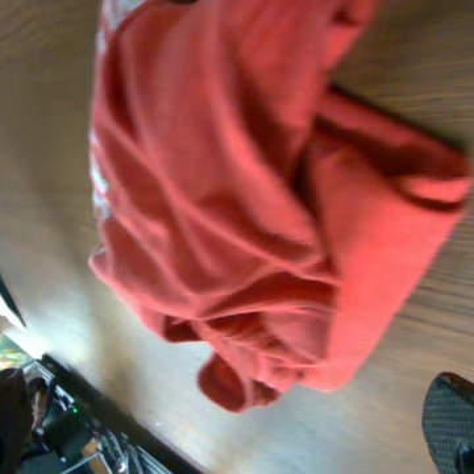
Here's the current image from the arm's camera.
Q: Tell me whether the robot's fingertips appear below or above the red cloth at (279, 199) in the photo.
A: below
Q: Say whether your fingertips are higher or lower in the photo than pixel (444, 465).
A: higher
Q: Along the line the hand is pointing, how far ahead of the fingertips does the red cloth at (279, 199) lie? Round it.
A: approx. 7 centimetres
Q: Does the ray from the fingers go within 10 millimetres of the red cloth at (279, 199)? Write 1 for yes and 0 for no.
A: 0
